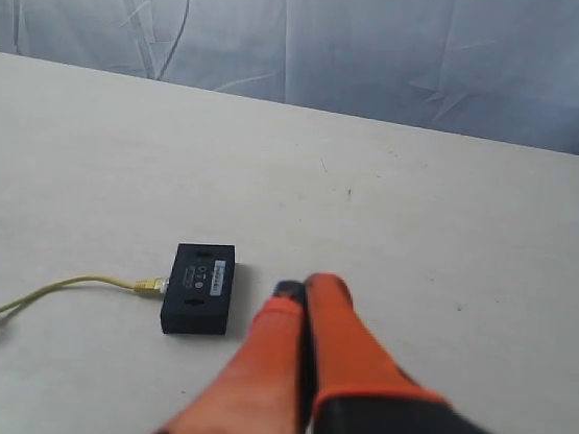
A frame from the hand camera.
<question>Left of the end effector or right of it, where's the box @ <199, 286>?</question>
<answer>Left.</answer>
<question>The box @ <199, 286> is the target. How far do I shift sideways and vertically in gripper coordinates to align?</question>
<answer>Left 3.4 inches; down 6.7 inches.</answer>
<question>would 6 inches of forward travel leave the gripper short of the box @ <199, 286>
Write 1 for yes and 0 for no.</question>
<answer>1</answer>
